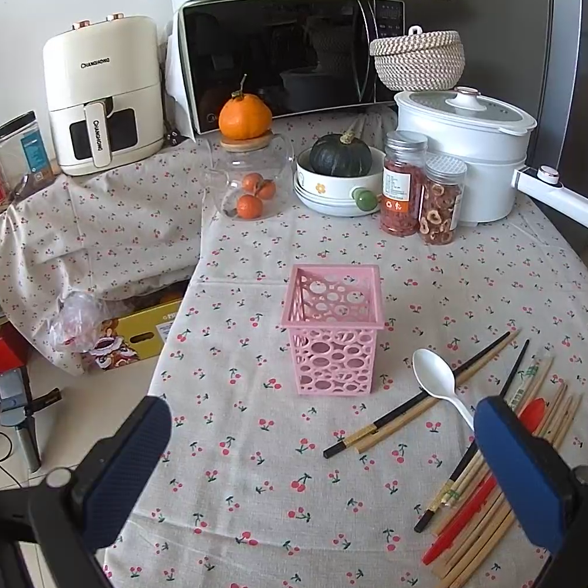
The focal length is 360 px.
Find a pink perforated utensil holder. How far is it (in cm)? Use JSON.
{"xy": [344, 350], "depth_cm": 28.2}
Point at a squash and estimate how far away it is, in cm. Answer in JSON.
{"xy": [335, 154], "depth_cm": 51.4}
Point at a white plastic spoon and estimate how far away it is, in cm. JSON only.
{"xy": [436, 377], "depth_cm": 32.2}
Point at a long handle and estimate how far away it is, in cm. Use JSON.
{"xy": [543, 186], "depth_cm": 43.4}
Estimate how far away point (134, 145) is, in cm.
55.7
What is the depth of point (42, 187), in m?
0.509
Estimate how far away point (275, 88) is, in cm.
57.5
